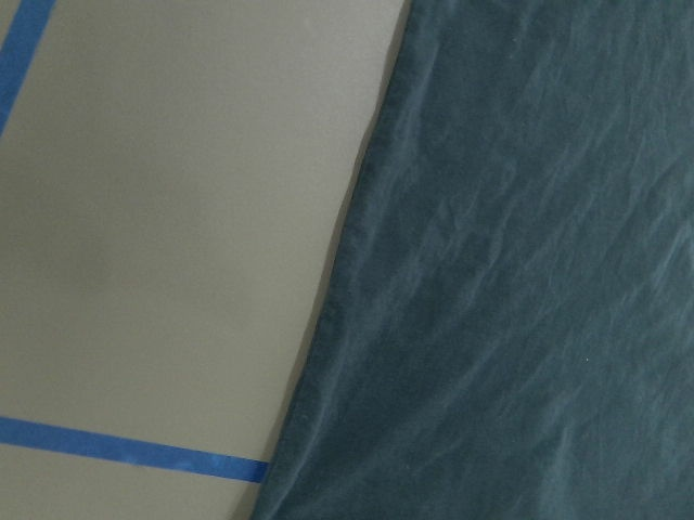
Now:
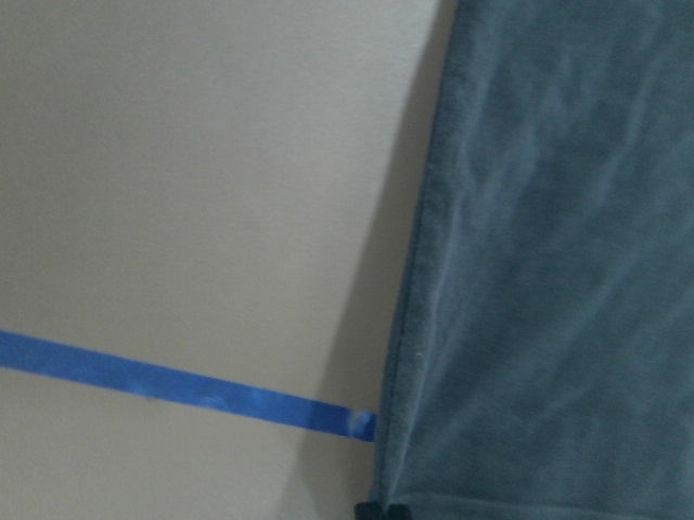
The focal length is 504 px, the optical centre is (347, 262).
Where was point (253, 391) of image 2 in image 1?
[211, 456]
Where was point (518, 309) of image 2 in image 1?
[408, 386]
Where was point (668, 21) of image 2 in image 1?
[521, 172]
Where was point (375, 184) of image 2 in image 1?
[302, 304]
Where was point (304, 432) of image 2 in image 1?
[247, 484]
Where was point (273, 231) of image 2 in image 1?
[228, 341]
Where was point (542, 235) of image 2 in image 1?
[426, 332]
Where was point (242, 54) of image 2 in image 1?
[207, 221]
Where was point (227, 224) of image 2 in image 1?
[194, 339]
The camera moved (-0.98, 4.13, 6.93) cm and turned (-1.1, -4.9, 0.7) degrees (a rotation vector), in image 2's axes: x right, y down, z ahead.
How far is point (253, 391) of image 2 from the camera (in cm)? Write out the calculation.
Match in image 1: (211, 456)
Lens distortion: small
Corrected for the turn = (211, 456) rotated by (1.1, 4.9, -0.7) degrees = (259, 443)
Shift in y = 443 − 391 = 52 px
Pixels from centre = 443 − 262 = 181 px
Depth = (focal length × move down − pixels from centre × move ahead) ÷ shift = (504 × 4.13 − 181 × 6.93) ÷ 52 = (2081.52 − 1254.33) ÷ 52 = 827.19 ÷ 52 = 15.9 cm
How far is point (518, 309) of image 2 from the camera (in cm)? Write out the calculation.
Match in image 1: (408, 386)
Lens distortion: small
Corrected for the turn = (408, 386) rotated by (1.1, 4.9, -0.7) degrees = (453, 376)
Shift in y = 376 − 309 = 67 px
Pixels from centre = 376 − 262 = 114 px
Depth = (focal length × move down − pixels from centre × move ahead) ÷ shift = (504 × 4.13 − 114 × 6.93) ÷ 67 = (2081.52 − 790.02) ÷ 67 = 1291.5 ÷ 67 = 19.3 cm
